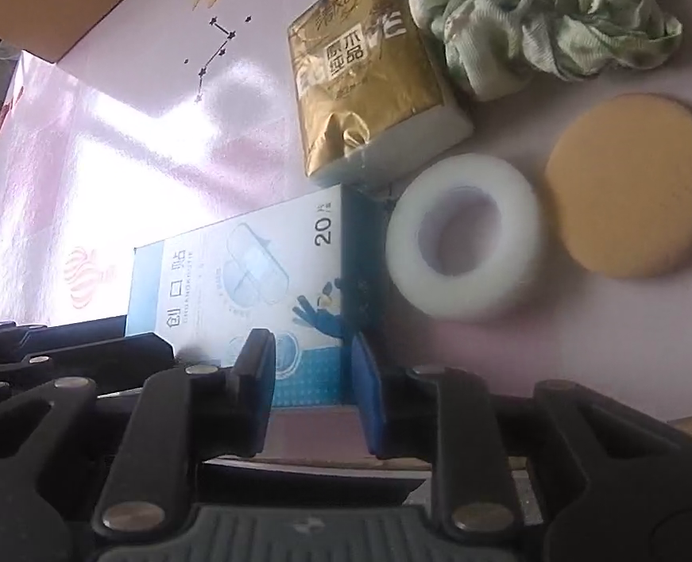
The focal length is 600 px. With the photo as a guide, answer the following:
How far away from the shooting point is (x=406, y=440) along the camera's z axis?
0.104 m

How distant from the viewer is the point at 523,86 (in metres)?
0.171

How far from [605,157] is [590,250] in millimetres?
26

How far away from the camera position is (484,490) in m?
0.072

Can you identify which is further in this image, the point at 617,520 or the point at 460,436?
the point at 460,436

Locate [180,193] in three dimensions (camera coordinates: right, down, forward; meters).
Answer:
(-0.076, -0.040, 0.265)

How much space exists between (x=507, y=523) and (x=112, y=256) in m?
0.266

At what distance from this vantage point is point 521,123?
172mm

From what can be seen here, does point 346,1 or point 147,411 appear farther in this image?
point 346,1

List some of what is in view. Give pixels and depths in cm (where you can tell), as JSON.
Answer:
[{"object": "white foam ring", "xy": [468, 248]}, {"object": "gold tissue pack", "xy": [365, 69], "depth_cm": 18.4}]

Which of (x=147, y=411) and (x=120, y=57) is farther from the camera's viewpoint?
(x=120, y=57)

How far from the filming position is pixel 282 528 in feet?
0.210

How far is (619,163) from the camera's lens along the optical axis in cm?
14.3

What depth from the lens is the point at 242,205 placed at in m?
0.236

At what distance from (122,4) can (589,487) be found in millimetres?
446

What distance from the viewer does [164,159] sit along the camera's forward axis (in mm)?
283

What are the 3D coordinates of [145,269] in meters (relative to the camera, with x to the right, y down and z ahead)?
(-0.079, -0.004, 0.227)

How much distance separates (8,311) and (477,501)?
1.265 ft
